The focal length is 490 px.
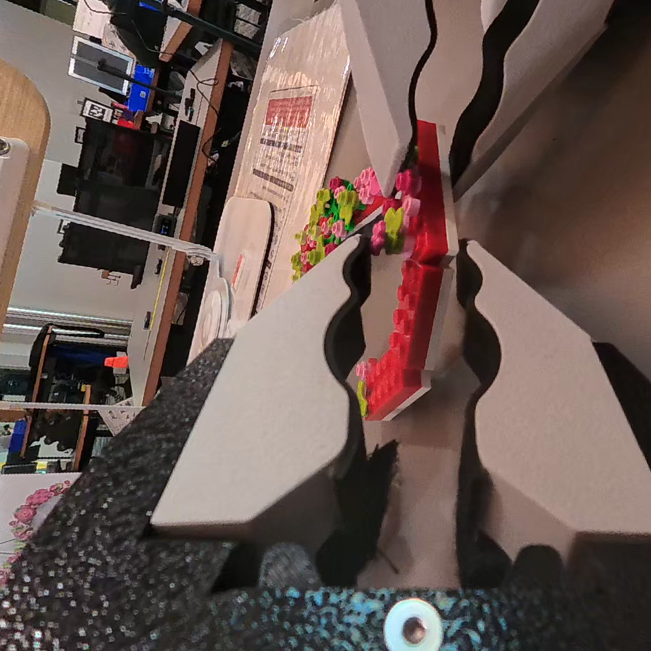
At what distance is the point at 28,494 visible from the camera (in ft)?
1.55

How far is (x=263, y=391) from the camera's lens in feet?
0.28

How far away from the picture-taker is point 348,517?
7.54 inches

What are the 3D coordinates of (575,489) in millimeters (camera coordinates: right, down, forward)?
(35, 23, 64)

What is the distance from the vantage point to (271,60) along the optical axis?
0.44 m

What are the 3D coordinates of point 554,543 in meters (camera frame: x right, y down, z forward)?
(0.030, 0.028, 0.061)

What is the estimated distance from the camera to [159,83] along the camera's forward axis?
362.0 centimetres

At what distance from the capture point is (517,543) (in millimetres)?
69

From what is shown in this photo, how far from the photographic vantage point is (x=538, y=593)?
0.05 m

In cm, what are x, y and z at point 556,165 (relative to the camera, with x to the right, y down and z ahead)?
(6.9, -4.7, 13.1)

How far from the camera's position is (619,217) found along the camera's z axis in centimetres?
11.1

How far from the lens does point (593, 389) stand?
0.08m
